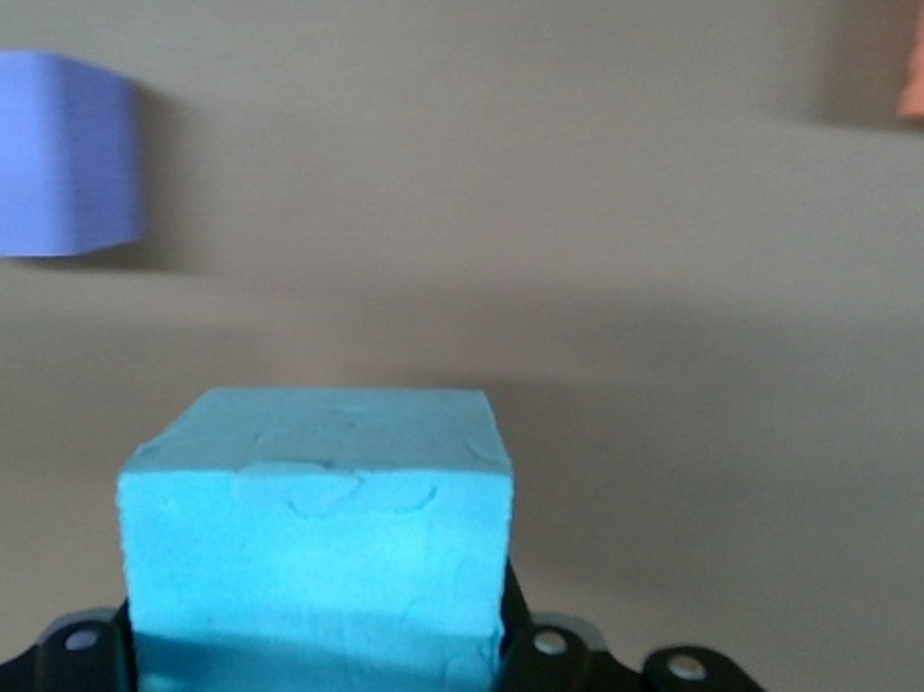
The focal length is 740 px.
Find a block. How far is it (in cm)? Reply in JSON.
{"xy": [315, 533], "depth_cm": 11.6}
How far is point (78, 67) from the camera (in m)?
0.230
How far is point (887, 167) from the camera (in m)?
0.259
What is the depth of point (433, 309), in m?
0.278
